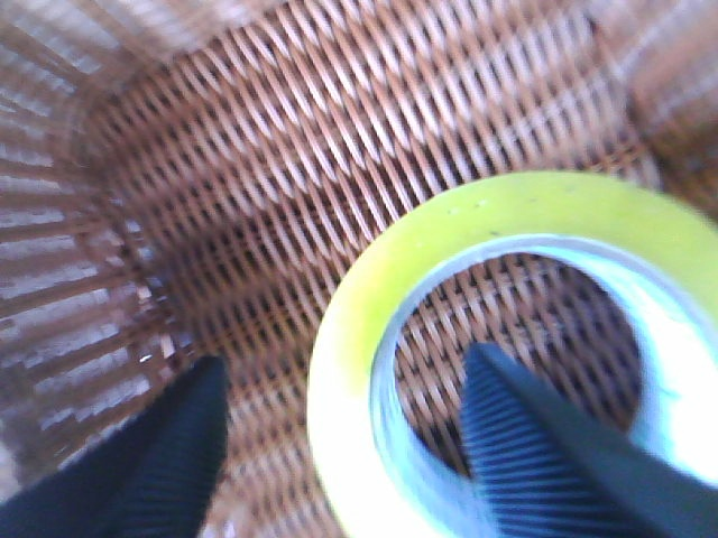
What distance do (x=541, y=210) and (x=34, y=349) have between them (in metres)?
0.15

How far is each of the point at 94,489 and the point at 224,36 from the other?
0.17 meters

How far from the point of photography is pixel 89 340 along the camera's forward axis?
18.5 centimetres

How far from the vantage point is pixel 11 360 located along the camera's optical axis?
0.16 m

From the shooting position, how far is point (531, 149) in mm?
184

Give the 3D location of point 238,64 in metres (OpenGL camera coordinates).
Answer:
(-0.044, 0.065, -0.200)

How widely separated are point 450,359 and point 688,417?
0.07 meters

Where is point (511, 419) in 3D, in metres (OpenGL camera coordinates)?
(0.025, -0.029, -0.093)

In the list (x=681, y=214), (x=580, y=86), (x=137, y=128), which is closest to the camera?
(x=681, y=214)

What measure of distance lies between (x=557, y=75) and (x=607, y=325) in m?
0.08

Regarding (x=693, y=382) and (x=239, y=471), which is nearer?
(x=693, y=382)

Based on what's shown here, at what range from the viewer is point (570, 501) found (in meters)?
0.07

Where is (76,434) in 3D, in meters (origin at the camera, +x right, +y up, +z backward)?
(-0.086, -0.058, -0.169)

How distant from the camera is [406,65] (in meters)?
0.19

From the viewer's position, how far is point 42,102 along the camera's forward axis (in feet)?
0.65

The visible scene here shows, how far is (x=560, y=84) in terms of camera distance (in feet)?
0.60

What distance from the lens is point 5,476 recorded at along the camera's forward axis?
0.15 metres

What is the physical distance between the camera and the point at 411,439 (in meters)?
0.17

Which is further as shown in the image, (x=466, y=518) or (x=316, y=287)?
(x=316, y=287)

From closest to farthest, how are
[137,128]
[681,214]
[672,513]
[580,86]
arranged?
[672,513], [681,214], [580,86], [137,128]

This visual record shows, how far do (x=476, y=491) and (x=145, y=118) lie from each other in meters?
0.17

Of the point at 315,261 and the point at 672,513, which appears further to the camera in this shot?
the point at 315,261

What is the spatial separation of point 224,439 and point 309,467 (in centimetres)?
9.8
